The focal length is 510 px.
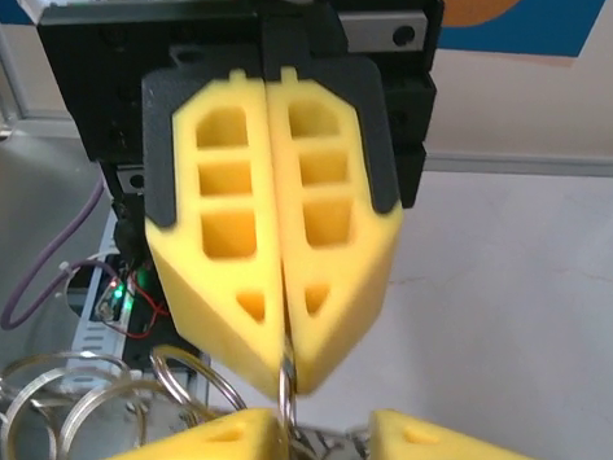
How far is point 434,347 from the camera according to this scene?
51.0cm

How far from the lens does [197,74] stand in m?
0.114

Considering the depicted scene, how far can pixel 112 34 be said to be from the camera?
120mm

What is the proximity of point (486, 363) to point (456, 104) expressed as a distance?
16.40 inches

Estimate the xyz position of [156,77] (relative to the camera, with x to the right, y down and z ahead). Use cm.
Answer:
(-3.3, -3.3, 11.2)

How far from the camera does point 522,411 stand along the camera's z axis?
46.8 cm

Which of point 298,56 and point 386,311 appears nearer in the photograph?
point 298,56

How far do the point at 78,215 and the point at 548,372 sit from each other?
0.533 m

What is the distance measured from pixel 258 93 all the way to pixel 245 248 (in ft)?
0.110

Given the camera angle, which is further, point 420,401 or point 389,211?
point 420,401

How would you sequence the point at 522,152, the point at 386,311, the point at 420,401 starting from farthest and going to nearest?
the point at 522,152 → the point at 386,311 → the point at 420,401

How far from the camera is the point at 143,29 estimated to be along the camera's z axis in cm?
12.0

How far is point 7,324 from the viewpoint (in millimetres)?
481

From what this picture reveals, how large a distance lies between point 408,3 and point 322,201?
71 millimetres

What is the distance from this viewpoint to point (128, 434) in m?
0.424

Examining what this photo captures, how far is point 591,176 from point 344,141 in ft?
2.518

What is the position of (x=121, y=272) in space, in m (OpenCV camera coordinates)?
(-0.192, 0.045, 0.529)

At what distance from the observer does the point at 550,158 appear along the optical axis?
82.3cm

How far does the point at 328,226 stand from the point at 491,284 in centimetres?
52.1

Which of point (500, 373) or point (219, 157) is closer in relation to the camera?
point (219, 157)

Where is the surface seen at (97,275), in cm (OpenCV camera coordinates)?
(-22.0, 4.8, 54.0)

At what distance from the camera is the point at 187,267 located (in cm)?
9.2

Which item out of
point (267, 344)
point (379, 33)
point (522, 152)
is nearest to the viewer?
point (267, 344)
